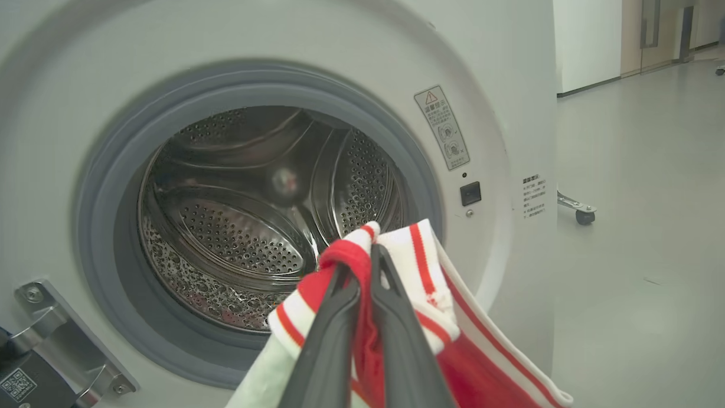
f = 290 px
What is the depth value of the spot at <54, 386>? 0.208 metres
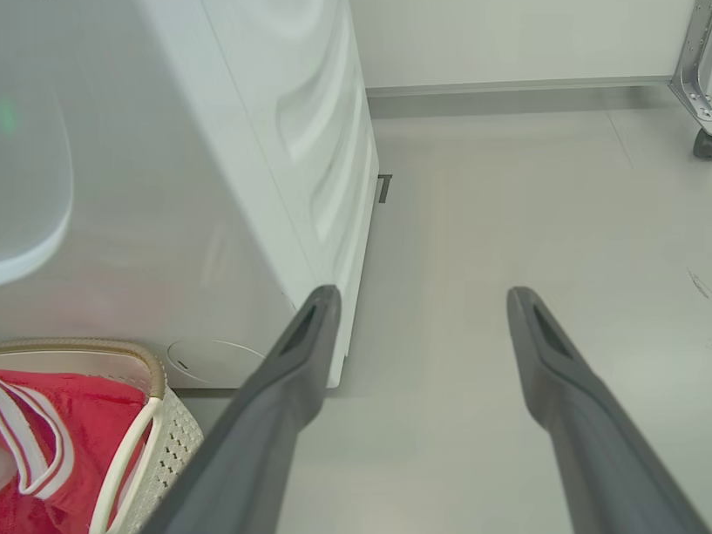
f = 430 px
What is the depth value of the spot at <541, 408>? 0.085 metres
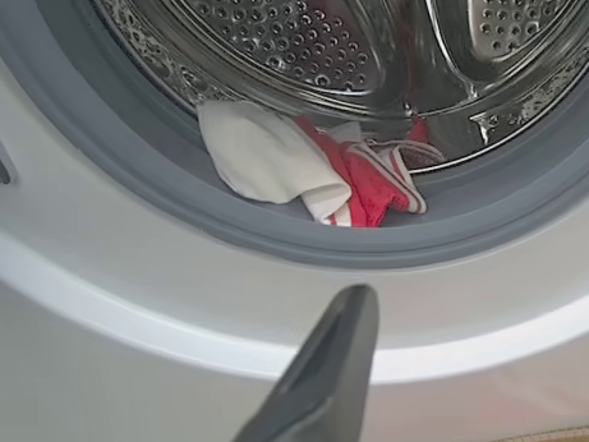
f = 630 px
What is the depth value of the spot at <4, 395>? 0.442 metres
